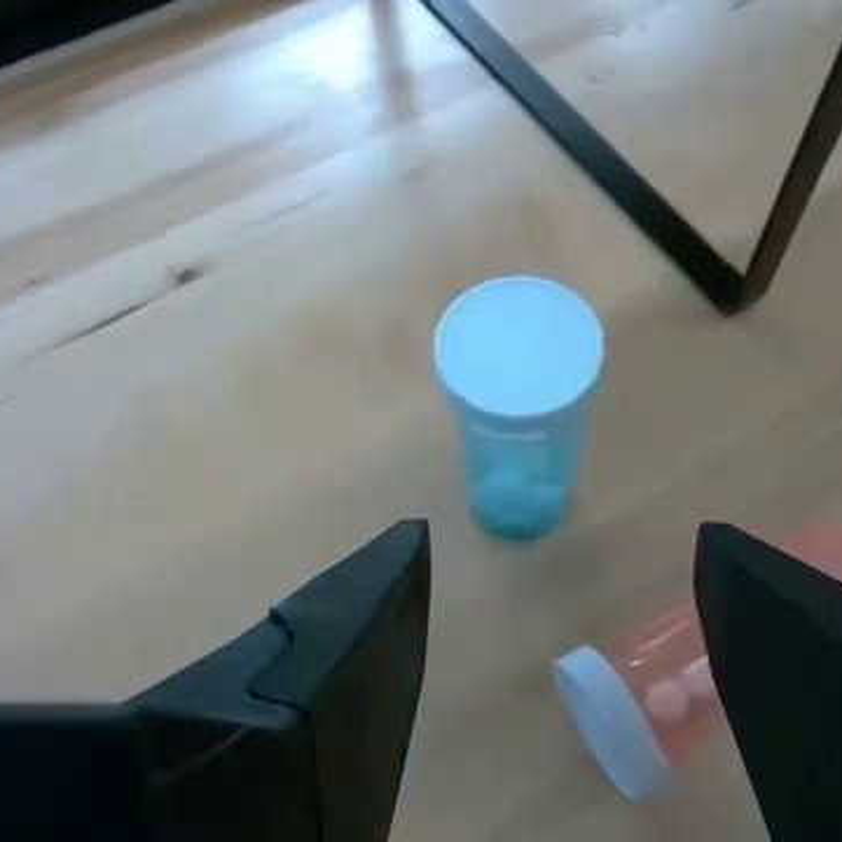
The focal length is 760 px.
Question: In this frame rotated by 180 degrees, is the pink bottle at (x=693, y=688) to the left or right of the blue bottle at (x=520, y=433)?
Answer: left

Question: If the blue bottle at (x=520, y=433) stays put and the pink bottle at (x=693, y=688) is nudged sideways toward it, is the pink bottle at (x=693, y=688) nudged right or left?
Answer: left

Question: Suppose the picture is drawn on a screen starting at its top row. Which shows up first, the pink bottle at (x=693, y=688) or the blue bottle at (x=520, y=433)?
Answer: the blue bottle

